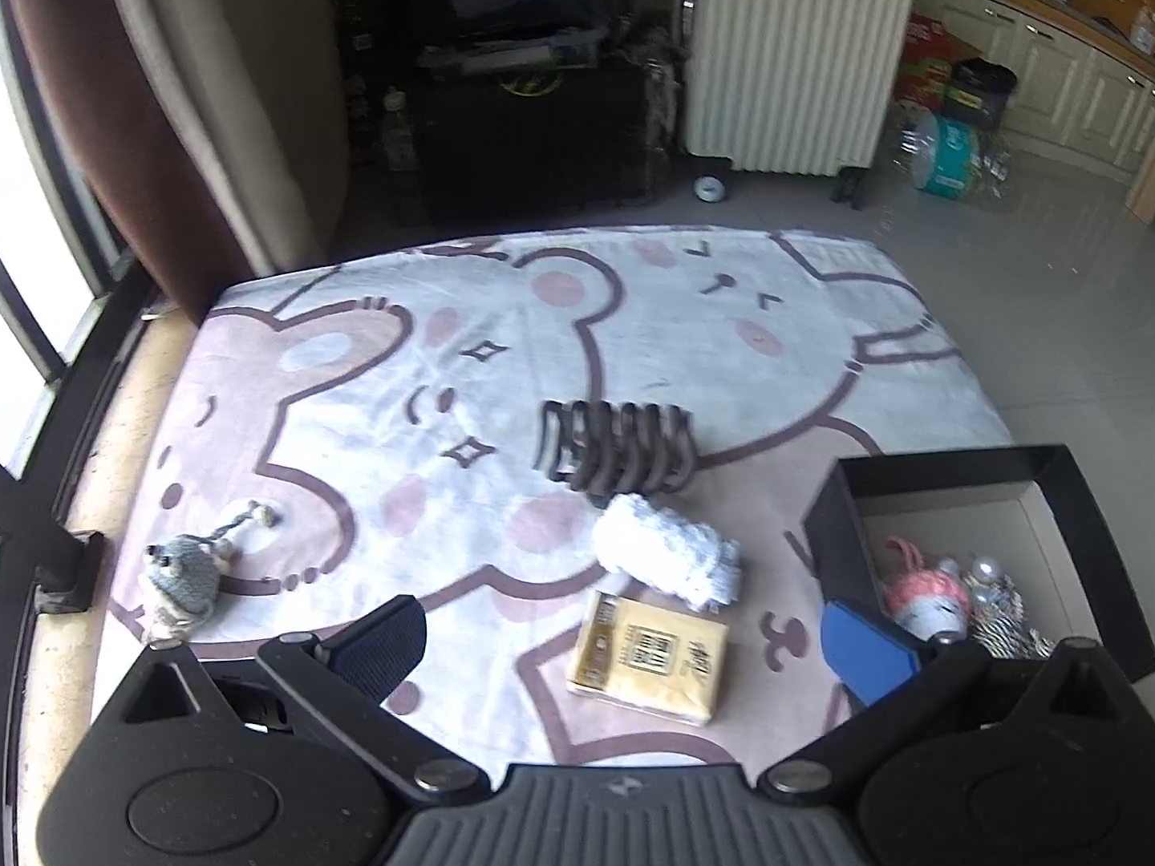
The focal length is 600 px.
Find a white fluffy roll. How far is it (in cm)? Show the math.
Location: (670, 547)
Edges: (596, 520), (740, 585)
Size in pixels = √((740 − 596)² + (585 − 520)²) = 158 px
True size ≈ 8.8 cm
Distance from the camera = focal length × true size / size in pixels = 600 × 8.8 / 158 = 33.4 cm
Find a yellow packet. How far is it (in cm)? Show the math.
Location: (654, 655)
Edges: (579, 637), (722, 677)
Size in pixels = √((722 − 579)² + (677 − 637)²) = 148 px
True size ≈ 7.6 cm
Distance from the camera = focal length × true size / size in pixels = 600 × 7.6 / 148 = 30.8 cm
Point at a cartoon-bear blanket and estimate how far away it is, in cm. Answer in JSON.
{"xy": [481, 326], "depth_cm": 47.8}
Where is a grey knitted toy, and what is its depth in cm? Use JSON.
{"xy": [180, 575], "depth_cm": 29.1}
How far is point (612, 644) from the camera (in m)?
0.298
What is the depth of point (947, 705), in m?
0.073
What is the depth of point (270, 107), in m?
0.423
